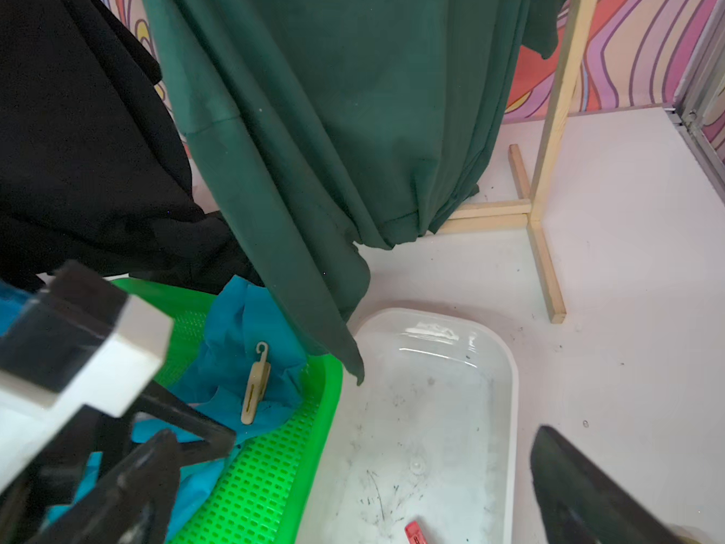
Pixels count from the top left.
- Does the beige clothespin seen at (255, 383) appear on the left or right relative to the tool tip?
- Left
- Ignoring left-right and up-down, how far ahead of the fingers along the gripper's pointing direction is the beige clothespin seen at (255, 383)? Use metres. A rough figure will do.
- 0.21 m
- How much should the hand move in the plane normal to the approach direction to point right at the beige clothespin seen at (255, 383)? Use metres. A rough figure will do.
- Left: 0.11 m, then down: 0.21 m
